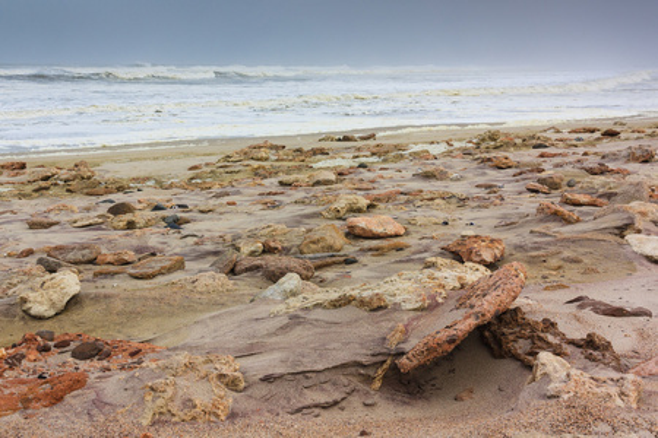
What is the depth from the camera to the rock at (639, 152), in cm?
754.5
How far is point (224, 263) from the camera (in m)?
4.11
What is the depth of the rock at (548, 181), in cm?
636.9
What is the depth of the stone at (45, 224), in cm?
548.0
